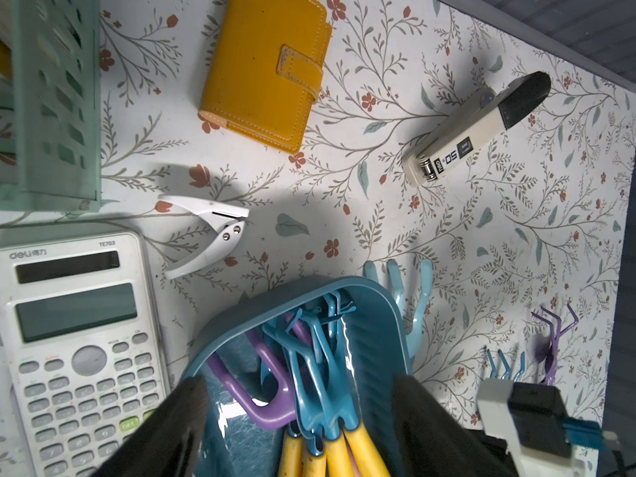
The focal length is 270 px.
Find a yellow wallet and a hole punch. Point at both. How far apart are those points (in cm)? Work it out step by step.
Yellow wallet: at (264, 70), depth ≈ 18.7 cm
Hole punch: at (227, 234), depth ≈ 18.7 cm
Difference in the image plane ≈ 11.1 cm
Depth difference = 18.7 − 18.7 = 0.0 cm
Total distance = √(difference in the image plane² + depth difference²) = √(11.1² + 0.0²) = 11.1 cm
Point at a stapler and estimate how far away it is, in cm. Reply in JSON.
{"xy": [476, 128], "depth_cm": 24.1}
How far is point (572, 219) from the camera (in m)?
0.40
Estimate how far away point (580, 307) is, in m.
0.42
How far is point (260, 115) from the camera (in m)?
0.19
